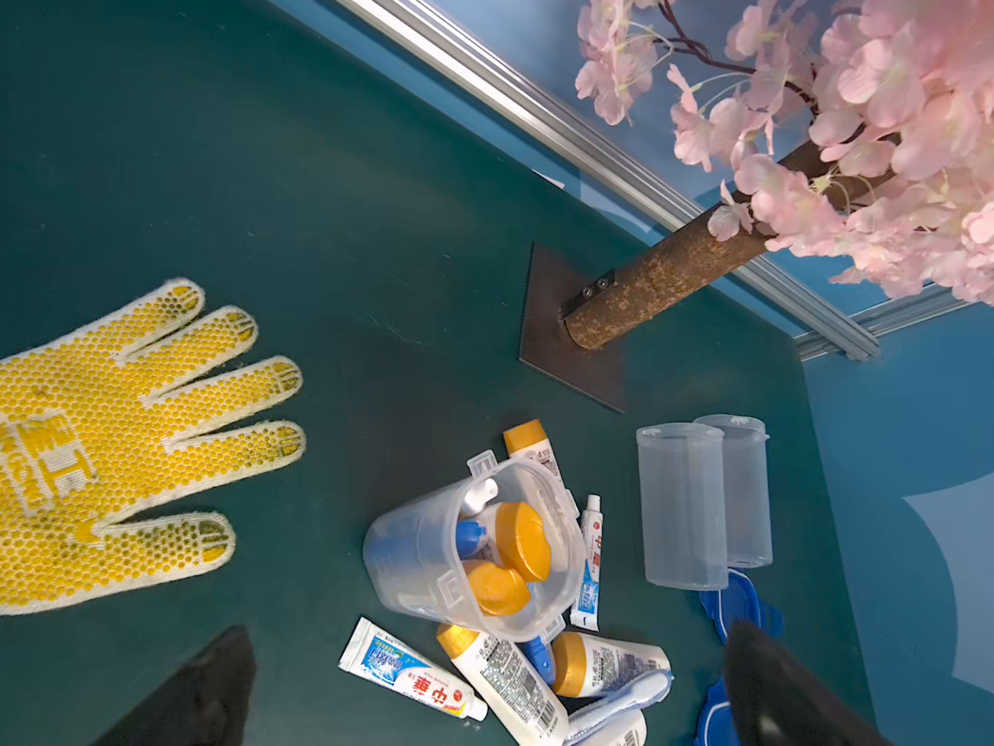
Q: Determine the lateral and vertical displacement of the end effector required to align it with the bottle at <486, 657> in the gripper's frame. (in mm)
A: Left: 1 mm / down: 221 mm.
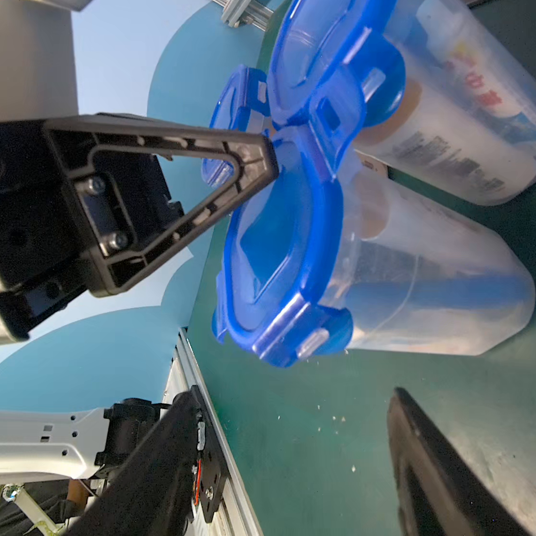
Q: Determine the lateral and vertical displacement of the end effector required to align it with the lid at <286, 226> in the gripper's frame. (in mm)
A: Left: 0 mm / up: 37 mm.
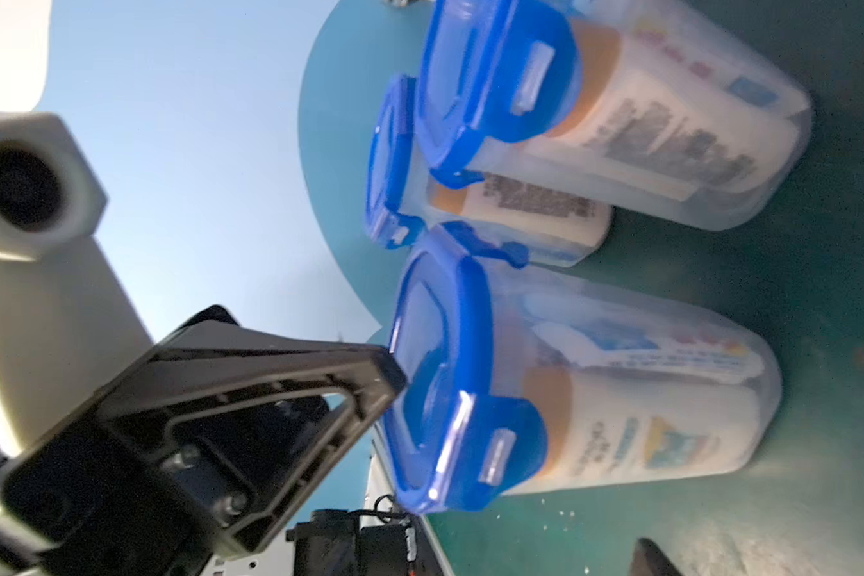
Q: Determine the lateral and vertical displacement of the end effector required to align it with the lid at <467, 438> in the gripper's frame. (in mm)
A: Left: 5 mm / up: 12 mm.
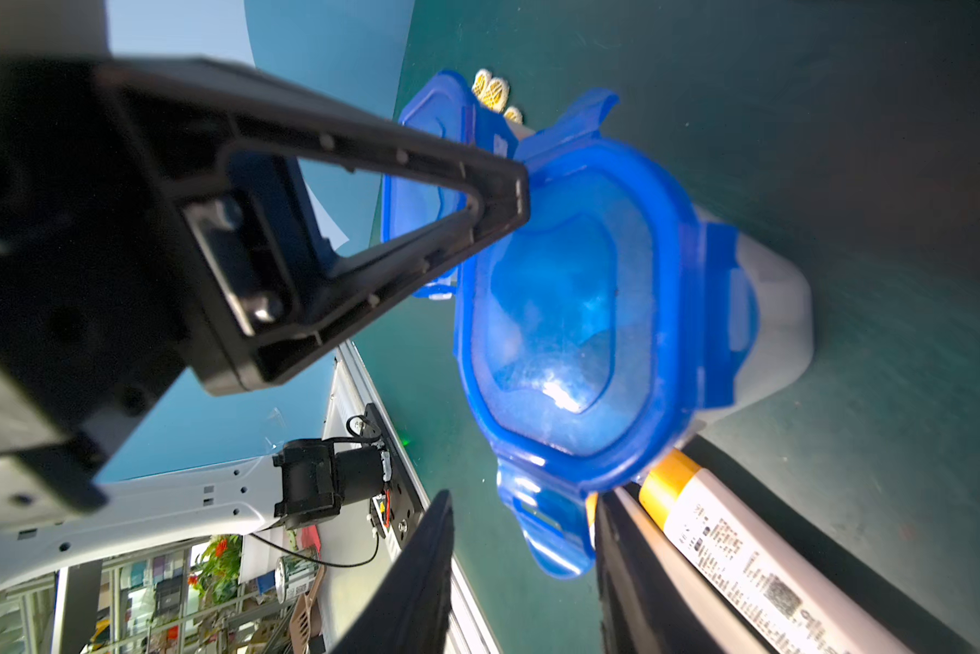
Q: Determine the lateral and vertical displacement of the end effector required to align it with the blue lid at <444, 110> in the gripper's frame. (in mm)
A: Left: 30 mm / up: 88 mm.
